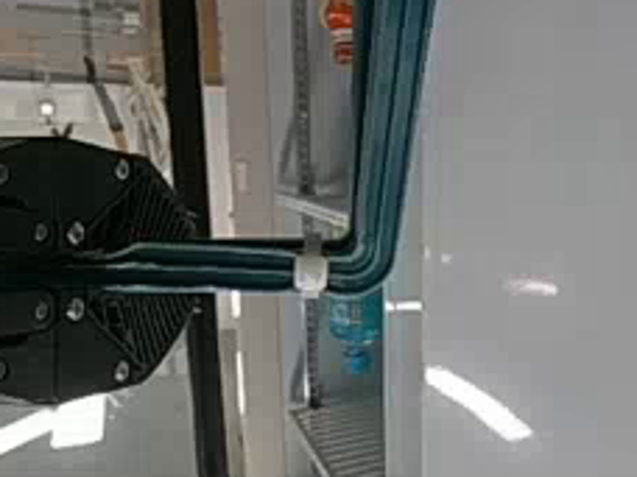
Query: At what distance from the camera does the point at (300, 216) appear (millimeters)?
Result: 833 mm.
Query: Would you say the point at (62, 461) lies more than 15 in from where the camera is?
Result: Yes.
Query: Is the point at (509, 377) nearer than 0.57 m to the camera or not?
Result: Yes.
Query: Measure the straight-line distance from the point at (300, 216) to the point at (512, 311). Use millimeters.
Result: 566 mm.
